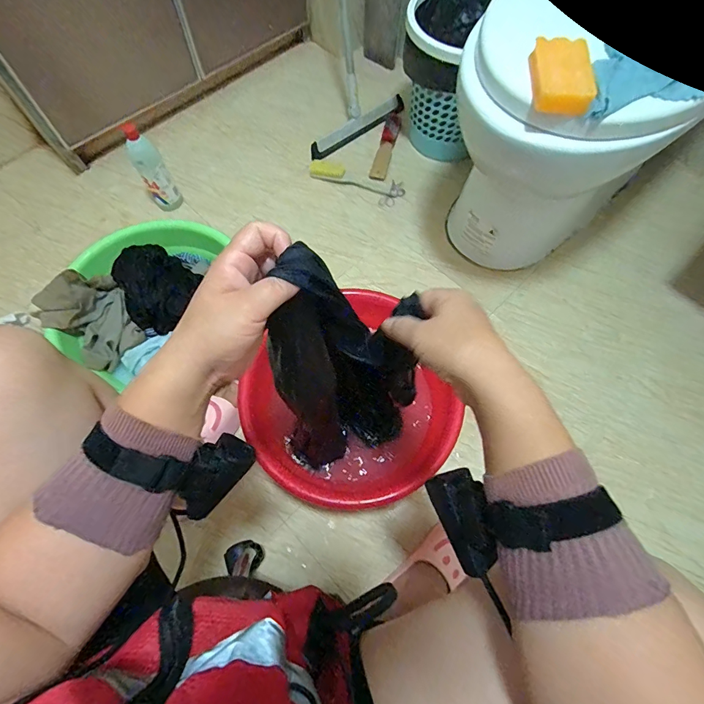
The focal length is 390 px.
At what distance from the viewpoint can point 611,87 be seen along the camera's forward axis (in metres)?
0.466

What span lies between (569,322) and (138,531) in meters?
0.867

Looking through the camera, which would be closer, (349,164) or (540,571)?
(540,571)

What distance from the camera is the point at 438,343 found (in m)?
0.295

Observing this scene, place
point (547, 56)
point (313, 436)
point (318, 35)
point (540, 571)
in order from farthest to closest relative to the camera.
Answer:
point (318, 35), point (313, 436), point (547, 56), point (540, 571)

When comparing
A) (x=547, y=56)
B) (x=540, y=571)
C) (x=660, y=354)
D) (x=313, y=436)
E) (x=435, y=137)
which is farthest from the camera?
(x=435, y=137)

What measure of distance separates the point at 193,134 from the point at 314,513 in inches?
38.42

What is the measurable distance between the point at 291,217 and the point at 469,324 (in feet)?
2.411

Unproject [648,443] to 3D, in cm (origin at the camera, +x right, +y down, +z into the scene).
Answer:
(56.7, 17.5, 74.8)

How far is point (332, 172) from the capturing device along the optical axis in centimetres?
96.8

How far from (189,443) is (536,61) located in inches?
23.31

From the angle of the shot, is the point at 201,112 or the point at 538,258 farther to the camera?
the point at 201,112

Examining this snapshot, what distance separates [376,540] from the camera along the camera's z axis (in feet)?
2.225

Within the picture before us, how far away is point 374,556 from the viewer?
2.187ft

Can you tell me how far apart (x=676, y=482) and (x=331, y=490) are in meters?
0.638

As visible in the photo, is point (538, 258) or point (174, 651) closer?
point (174, 651)

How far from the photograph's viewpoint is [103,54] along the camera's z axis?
3.169 feet

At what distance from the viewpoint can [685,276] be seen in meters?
0.861

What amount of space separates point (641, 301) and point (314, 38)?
1138 millimetres

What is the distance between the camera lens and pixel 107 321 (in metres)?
0.743

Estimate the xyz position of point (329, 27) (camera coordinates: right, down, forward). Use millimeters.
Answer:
(-64, -928, 1118)

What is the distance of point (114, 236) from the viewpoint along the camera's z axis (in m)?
0.736

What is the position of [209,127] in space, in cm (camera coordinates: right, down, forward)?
(-37.7, -59.2, 103.1)
